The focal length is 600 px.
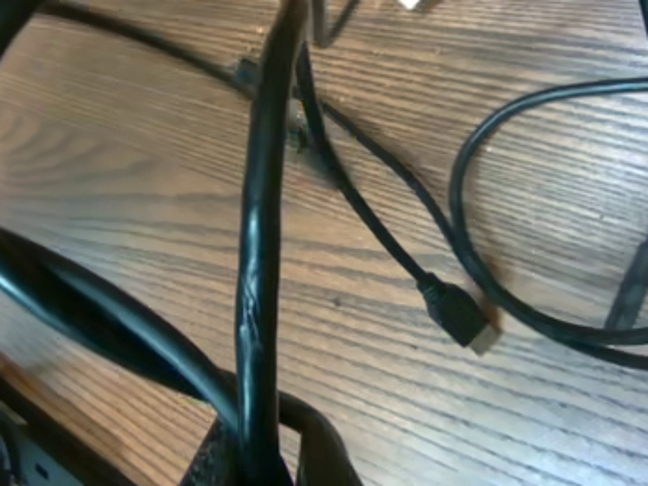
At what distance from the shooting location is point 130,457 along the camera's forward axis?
380mm

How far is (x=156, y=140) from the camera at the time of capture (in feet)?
1.11

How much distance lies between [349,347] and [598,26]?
6.57 inches

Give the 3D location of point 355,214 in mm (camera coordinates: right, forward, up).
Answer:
(14, 275, 13)

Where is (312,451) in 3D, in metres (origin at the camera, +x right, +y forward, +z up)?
(-0.002, 0.080, -0.027)

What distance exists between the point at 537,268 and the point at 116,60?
0.867 ft

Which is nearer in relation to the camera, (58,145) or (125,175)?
(125,175)

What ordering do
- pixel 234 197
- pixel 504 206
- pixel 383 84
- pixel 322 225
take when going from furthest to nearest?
pixel 234 197 → pixel 322 225 → pixel 383 84 → pixel 504 206

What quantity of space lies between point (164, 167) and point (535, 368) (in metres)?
0.22

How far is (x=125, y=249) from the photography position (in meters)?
0.36

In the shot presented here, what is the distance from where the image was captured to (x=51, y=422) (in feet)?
1.39

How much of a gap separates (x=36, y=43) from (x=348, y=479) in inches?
16.14

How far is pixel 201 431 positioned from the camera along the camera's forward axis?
1.130 ft

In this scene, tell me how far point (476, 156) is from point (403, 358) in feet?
0.31

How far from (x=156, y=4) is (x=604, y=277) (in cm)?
26.5

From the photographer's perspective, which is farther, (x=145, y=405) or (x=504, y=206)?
(x=145, y=405)

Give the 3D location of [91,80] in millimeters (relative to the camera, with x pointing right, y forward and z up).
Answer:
(-145, 364, 101)

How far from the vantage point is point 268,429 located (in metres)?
0.08

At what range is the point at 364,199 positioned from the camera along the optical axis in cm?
27.2

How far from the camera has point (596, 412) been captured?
0.753 ft

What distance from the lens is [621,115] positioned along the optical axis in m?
0.21

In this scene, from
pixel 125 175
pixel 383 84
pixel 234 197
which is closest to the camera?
pixel 383 84

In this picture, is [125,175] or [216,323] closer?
[216,323]
